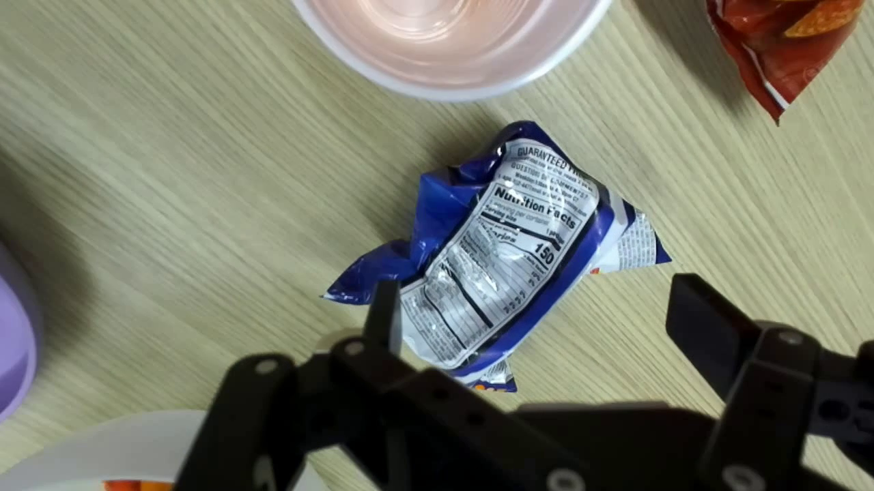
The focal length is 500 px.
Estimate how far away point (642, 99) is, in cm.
26.4
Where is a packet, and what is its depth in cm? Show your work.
Position in the image: (523, 226)
Edges: (425, 360), (584, 172)
Apparent size = √((584 − 425)² + (360 − 172)²) = 246 px
True size ≈ 11.1 cm
Depth = focal length × true size ÷ apparent size = 500 × 11.1 ÷ 246 = 22.6 cm
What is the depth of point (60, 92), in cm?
22.6
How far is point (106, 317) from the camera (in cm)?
26.5
